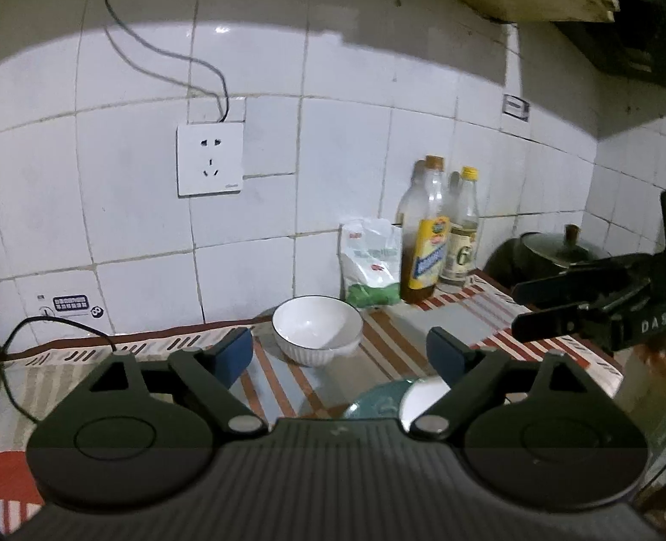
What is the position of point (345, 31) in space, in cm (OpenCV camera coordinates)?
(1.7, -33.6, 35.8)

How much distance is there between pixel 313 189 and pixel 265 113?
0.432 feet

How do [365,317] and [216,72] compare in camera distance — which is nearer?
[216,72]

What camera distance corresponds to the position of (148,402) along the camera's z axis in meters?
0.063

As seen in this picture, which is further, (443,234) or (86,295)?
(443,234)

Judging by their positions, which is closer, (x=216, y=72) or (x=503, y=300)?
(x=216, y=72)

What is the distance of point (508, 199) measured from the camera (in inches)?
26.97

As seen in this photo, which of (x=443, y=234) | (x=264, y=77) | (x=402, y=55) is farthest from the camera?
(x=443, y=234)

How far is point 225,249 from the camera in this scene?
1.418 ft

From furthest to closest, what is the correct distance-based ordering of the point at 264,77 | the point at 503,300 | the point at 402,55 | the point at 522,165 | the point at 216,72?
the point at 522,165 > the point at 503,300 > the point at 402,55 > the point at 264,77 > the point at 216,72

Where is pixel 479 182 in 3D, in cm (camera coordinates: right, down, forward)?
(31.4, -18.5, 61.1)

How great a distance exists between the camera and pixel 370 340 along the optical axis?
0.463 m

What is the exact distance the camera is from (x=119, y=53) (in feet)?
0.807

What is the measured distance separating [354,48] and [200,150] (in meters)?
0.262

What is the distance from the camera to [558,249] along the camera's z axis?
0.578 meters

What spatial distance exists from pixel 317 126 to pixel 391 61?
0.164 meters

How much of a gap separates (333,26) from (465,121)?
1.032ft

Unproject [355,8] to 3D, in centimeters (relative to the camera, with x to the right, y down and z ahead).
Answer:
(3.1, -37.6, 34.4)

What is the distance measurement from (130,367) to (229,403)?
38mm

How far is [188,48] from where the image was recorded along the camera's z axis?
0.937ft

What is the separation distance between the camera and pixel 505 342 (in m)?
0.470

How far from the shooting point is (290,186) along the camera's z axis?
43.5 cm

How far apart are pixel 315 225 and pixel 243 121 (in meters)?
0.190
